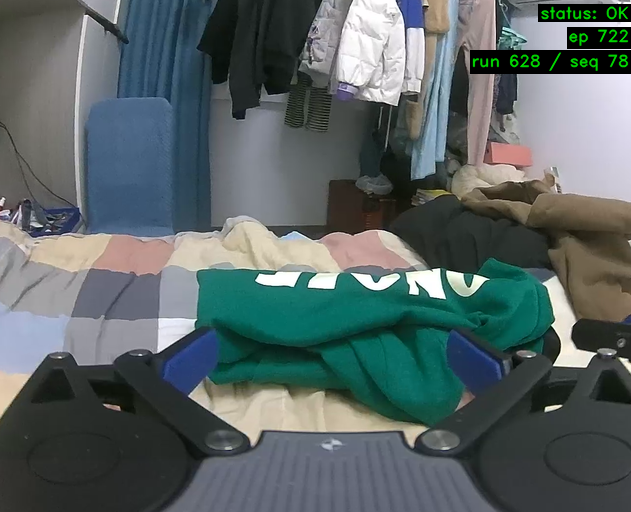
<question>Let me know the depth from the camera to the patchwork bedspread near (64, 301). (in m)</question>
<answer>approximately 0.57 m</answer>
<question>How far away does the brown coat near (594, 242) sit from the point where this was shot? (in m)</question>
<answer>approximately 0.60 m</answer>
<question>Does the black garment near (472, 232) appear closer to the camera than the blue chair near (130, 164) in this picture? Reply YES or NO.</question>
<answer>YES</answer>
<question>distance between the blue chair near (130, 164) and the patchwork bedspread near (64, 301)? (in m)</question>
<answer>approximately 0.91 m</answer>
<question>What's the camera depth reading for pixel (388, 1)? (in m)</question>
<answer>approximately 1.16 m</answer>
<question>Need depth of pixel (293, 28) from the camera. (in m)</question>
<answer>approximately 1.16 m</answer>
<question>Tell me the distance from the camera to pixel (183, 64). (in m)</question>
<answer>approximately 1.86 m</answer>
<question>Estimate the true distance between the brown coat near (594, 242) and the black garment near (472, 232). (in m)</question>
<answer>approximately 0.28 m</answer>
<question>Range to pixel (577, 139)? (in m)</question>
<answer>approximately 1.64 m</answer>
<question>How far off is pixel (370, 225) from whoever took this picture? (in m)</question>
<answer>approximately 2.11 m</answer>
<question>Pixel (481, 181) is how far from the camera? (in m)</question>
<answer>approximately 1.86 m</answer>
